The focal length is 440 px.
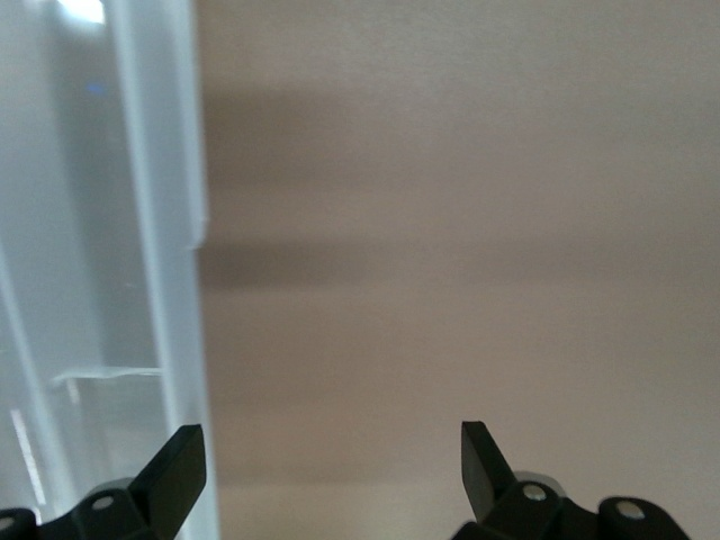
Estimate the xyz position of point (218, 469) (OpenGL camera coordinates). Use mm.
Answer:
(-132, -182, -397)

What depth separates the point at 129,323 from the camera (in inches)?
12.96

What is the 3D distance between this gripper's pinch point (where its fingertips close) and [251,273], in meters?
0.184

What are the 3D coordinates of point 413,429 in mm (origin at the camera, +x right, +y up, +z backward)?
(46, -143, -395)

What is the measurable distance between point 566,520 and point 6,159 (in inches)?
13.72

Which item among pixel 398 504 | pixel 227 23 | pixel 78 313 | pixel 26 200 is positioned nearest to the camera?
pixel 227 23

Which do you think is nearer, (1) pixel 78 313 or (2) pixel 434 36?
(2) pixel 434 36

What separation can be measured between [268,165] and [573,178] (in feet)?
0.706

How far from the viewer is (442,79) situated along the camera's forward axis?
0.907 ft

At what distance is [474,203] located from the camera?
31.3cm

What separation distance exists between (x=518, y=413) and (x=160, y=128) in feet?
1.214

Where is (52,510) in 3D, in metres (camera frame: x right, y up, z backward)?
(-0.278, -0.213, -0.386)

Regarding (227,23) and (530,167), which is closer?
(227,23)

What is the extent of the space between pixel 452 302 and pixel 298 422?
0.565 feet

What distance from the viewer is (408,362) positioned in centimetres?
36.5

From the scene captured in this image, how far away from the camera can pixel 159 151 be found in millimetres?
282

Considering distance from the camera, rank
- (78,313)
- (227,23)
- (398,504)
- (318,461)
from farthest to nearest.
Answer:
(398,504), (318,461), (78,313), (227,23)

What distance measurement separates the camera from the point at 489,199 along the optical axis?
0.312 m

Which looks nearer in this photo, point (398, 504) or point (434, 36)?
point (434, 36)

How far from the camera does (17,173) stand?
278mm

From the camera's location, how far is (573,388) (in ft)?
1.281

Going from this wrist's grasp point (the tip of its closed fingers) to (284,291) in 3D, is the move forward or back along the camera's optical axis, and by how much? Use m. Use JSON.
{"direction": "forward", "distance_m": 0.168}

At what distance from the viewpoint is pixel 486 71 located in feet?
0.908

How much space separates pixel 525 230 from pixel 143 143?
27.2cm

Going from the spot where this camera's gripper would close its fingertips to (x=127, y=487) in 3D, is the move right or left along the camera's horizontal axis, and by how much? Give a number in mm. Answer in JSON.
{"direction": "left", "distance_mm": 51}

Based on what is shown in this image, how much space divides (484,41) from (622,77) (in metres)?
0.098

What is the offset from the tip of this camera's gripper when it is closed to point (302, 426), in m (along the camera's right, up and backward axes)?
(-0.043, -0.078, -0.222)
